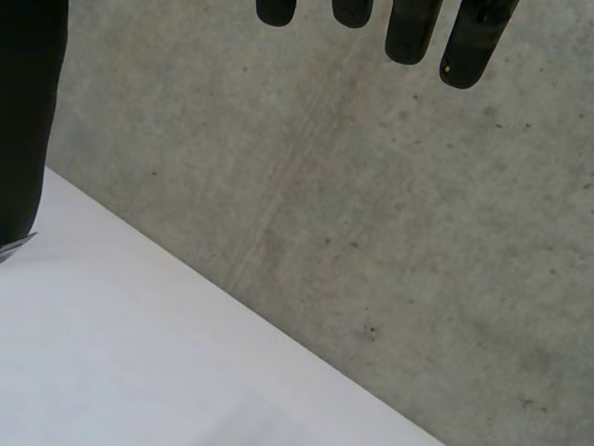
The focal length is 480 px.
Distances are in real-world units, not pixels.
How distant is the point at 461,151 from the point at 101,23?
0.64 m

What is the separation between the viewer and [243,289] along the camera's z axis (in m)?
0.74

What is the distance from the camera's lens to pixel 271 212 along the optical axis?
0.72 meters

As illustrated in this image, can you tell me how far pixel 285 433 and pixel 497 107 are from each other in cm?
45.7

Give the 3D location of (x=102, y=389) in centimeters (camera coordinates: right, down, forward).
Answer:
(-17.1, 14.6, 41.8)

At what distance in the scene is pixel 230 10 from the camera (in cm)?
72.3

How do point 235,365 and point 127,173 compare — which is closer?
point 235,365

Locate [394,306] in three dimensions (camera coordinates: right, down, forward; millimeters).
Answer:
(131, 112, 671)

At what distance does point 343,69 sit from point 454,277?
31.8 centimetres

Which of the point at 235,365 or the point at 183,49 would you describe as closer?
the point at 235,365

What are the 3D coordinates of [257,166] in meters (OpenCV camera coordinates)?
(-0.060, -0.086, 0.724)

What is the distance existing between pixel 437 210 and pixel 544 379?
0.24m

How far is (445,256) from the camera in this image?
0.65 metres

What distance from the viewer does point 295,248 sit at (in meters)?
0.71

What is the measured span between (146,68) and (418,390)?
645mm

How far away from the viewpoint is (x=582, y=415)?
1.995ft

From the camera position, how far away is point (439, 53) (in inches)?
24.88

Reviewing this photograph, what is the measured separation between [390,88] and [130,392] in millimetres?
488

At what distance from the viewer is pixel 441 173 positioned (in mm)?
641

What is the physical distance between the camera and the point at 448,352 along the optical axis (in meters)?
0.65
